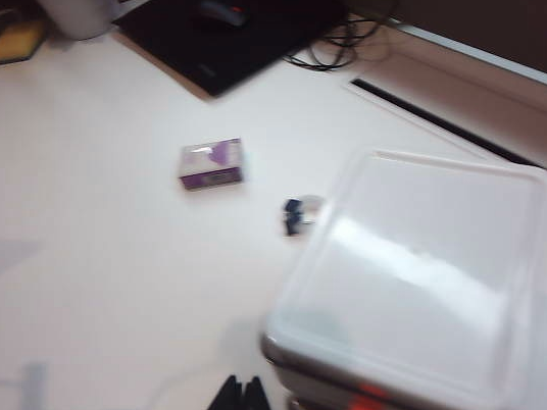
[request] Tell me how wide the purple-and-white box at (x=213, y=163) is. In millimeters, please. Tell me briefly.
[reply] To grasp the purple-and-white box at (x=213, y=163), the gripper must open about 78mm.
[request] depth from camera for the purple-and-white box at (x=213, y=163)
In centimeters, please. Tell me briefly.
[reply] Measured from the camera, the purple-and-white box at (x=213, y=163) is 56.3cm away.
